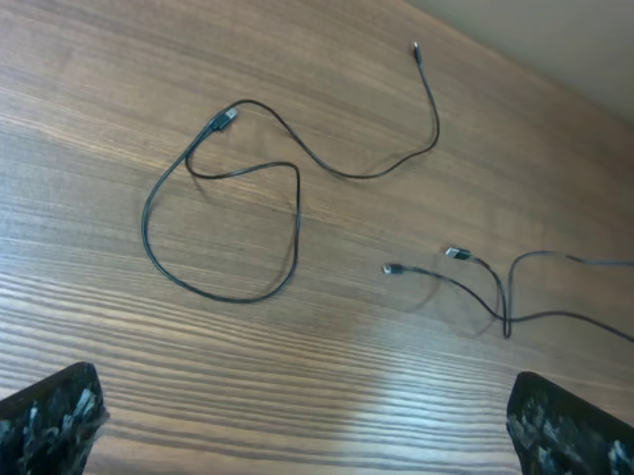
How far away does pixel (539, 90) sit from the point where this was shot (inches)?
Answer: Somewhere near 28.6 inches.
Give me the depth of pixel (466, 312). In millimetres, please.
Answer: Pixel (466, 312) sits about 533 millimetres away.
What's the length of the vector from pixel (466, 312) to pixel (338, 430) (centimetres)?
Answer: Roughly 22.2 centimetres in a straight line.
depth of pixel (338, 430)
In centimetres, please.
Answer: Roughly 42.2 centimetres from the viewpoint.
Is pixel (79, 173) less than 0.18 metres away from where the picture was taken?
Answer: no
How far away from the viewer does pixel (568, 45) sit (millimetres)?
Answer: Somewhere near 693 millimetres.
